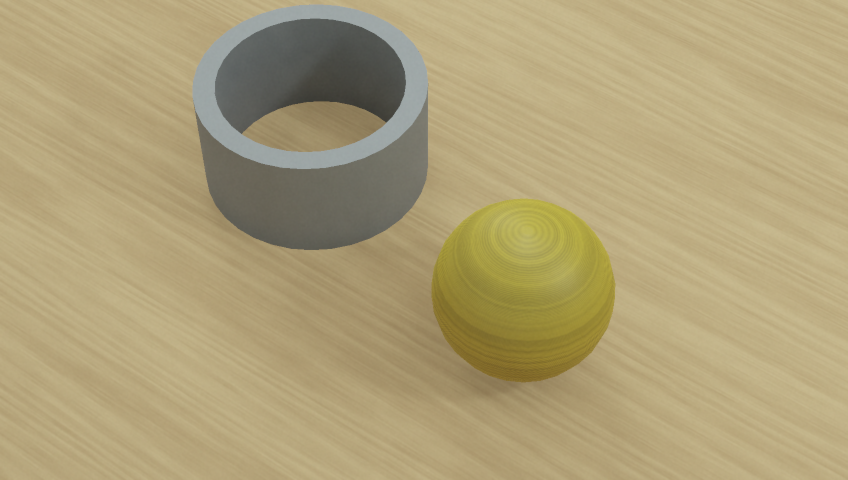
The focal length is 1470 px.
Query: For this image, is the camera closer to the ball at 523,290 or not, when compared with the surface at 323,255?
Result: Yes
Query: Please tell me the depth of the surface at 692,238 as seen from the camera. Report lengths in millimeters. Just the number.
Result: 594
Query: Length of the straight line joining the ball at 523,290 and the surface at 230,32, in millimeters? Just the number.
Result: 183
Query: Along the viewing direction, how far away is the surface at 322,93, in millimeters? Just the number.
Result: 641
